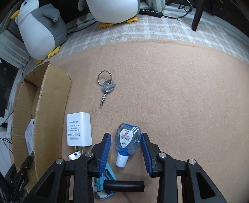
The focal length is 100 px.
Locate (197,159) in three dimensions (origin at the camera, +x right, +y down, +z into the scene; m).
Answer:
(0.099, 0.076, 0.095)

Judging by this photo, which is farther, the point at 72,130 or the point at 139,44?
the point at 139,44

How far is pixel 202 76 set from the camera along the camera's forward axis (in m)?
0.125

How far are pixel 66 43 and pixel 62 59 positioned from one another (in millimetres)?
78

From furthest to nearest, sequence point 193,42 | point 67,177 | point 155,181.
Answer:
point 193,42 > point 155,181 > point 67,177

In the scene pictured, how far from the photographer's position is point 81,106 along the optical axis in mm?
158

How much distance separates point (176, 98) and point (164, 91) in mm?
19

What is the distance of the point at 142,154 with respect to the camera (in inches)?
4.58

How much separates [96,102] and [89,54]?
0.375 feet

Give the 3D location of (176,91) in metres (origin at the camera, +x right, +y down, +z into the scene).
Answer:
(0.072, -0.015, 0.129)

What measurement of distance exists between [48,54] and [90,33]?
16.7cm

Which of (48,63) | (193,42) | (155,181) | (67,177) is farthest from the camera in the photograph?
(193,42)

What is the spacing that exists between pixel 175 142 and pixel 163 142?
0.62 inches

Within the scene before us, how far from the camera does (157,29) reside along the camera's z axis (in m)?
0.176

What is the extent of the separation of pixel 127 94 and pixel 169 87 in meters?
0.062

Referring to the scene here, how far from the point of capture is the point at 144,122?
5.03 inches

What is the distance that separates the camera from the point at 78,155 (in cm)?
11.3

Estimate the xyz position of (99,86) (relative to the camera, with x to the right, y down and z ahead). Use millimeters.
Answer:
(-41, -25, 160)

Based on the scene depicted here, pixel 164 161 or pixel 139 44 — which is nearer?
pixel 164 161

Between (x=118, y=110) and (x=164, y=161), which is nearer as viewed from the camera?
(x=164, y=161)

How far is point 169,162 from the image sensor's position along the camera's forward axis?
0.200 ft

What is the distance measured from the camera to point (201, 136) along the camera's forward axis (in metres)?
0.103

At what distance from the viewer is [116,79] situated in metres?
0.156
